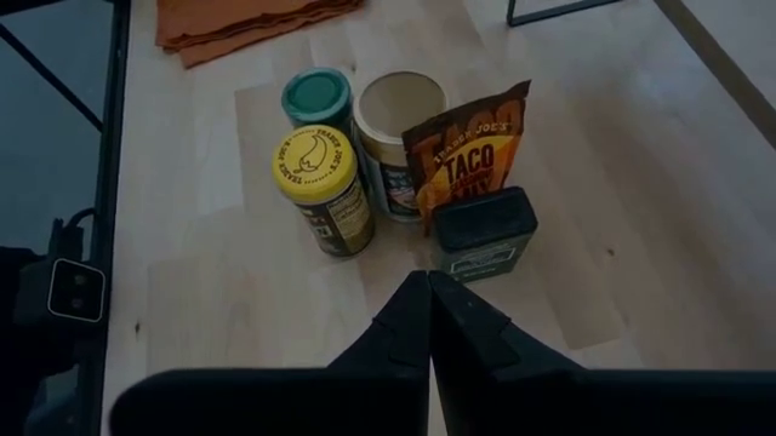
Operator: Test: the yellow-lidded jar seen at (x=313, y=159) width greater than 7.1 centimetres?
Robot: No
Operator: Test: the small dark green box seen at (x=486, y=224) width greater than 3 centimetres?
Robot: Yes
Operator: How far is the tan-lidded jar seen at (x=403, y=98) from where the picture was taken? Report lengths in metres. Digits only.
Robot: 0.240
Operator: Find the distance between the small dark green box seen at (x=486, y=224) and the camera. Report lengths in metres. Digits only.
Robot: 0.231
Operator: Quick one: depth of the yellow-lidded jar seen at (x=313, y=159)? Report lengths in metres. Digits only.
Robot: 0.227
